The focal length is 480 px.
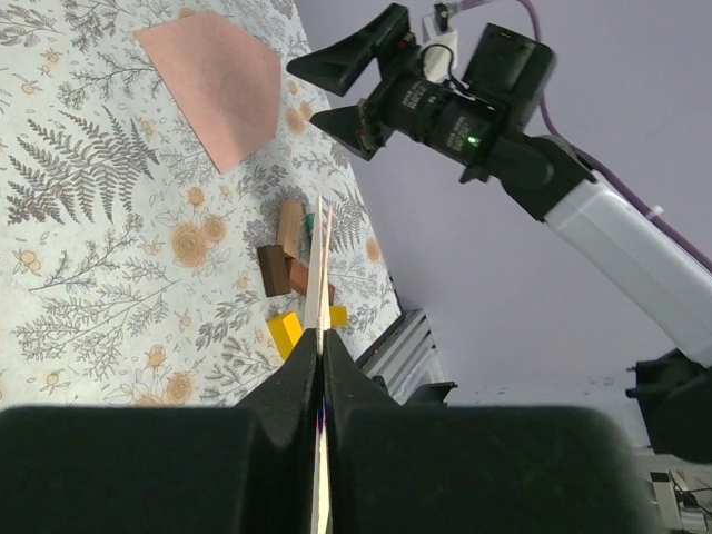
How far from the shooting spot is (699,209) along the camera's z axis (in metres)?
0.67

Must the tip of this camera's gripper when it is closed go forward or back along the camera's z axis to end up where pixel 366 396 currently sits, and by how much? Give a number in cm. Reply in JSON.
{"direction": "back", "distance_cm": 5.8}

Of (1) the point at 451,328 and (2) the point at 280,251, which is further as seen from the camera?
(1) the point at 451,328

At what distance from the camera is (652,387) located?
0.43 m

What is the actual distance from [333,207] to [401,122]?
0.26 m

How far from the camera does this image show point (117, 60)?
1.461 ft

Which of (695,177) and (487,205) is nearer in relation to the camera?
(695,177)

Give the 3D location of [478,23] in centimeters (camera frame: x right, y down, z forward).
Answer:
(17.7, -35.2, 70.2)

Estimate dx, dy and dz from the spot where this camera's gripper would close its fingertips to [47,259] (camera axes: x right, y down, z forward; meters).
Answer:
(-0.230, -0.026, 0.208)

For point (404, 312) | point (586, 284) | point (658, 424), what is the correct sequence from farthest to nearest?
point (404, 312) > point (586, 284) > point (658, 424)

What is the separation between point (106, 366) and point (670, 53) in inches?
29.14

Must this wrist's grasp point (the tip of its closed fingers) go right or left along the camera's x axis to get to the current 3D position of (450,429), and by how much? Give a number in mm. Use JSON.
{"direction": "right", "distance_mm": 17}

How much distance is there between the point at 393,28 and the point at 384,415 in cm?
47.1

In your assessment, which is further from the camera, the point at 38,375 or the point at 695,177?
the point at 695,177

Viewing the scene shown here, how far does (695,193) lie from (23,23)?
791 millimetres

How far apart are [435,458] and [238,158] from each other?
565mm

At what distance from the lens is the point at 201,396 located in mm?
454

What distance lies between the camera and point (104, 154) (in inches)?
16.37

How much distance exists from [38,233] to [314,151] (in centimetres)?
41.7

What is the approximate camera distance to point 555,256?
77.1cm

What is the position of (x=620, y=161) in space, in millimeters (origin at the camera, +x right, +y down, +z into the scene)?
(370, -147, 689)

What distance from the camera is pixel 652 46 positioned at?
0.63 m

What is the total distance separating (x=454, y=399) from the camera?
0.57 metres

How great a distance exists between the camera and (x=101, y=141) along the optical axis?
0.41m

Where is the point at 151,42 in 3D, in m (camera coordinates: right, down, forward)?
(-0.213, -0.233, 0.486)

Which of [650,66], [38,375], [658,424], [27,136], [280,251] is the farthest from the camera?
[650,66]

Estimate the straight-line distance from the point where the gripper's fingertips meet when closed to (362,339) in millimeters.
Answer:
569
